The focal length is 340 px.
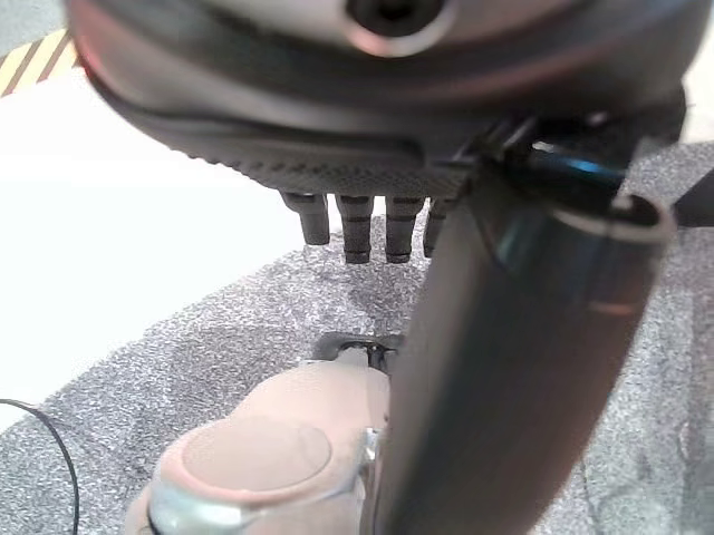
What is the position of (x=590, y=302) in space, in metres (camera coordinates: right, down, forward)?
(0.034, 0.003, 0.053)

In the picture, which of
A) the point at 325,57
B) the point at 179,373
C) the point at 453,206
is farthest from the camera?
the point at 179,373

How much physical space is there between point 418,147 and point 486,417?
52 mm

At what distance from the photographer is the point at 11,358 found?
0.47 meters

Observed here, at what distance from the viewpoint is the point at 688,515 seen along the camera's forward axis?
46.8 cm

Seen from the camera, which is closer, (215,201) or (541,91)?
(541,91)

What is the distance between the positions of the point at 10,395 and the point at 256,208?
42.6 cm

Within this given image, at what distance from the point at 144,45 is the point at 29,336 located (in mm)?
628

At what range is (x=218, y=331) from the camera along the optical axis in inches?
18.81

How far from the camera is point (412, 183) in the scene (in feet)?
0.26

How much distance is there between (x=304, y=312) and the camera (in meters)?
0.48

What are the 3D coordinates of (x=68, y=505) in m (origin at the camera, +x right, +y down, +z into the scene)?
(-0.408, 0.301, 0.443)

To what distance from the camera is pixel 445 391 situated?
0.218 feet

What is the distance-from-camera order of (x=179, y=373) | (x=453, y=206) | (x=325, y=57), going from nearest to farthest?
(x=325, y=57)
(x=453, y=206)
(x=179, y=373)

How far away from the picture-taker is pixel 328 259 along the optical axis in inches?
19.42

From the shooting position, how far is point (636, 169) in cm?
51.6

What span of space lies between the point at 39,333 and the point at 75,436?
0.15m

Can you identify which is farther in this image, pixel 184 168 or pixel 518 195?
pixel 184 168

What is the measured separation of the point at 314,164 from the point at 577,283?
5.4 cm

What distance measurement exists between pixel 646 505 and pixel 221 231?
28.46 inches

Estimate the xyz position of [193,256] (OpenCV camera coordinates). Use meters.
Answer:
(-0.260, -0.034, 0.490)

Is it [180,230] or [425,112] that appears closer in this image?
[425,112]

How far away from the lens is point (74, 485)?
1.461ft
